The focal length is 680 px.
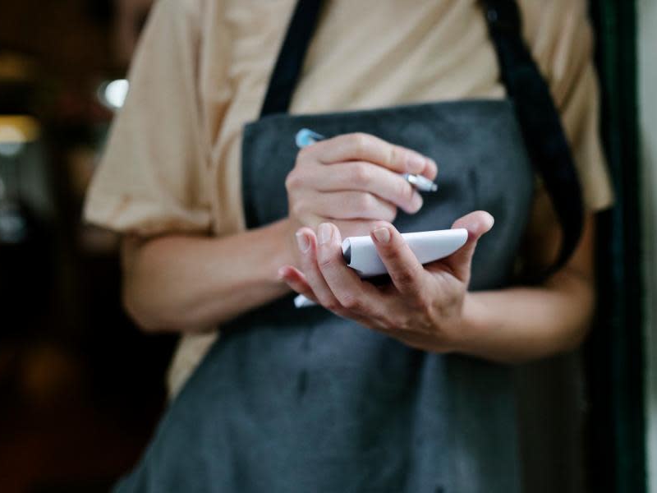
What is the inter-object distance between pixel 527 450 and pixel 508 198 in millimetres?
526

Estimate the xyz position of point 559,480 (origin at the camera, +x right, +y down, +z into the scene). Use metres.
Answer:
(0.33, 0.33, 0.96)

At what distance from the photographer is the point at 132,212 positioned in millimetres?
629

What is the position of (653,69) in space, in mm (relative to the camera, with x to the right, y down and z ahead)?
(328, -179, 687)

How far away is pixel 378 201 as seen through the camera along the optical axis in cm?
45

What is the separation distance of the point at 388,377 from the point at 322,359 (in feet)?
0.21

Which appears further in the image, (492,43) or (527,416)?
(527,416)

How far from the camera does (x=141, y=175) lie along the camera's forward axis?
0.63 metres

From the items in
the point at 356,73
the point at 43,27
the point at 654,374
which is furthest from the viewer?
the point at 43,27

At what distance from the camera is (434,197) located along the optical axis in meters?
0.53

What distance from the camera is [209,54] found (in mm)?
606

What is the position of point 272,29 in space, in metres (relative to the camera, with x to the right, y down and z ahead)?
(-0.05, -0.19, 0.61)

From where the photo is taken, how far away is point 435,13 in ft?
2.01

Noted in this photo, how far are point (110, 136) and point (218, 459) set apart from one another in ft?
1.05

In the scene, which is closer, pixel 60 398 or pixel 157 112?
pixel 157 112

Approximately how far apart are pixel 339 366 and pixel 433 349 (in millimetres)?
95

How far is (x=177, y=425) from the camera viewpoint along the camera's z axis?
2.18 ft

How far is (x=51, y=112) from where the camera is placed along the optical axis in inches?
197

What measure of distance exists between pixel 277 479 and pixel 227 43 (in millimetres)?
396

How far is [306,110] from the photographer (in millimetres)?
581

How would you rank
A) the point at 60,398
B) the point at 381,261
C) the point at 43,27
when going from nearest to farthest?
the point at 381,261
the point at 60,398
the point at 43,27

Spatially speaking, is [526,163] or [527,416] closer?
[526,163]

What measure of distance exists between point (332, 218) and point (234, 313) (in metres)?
0.21
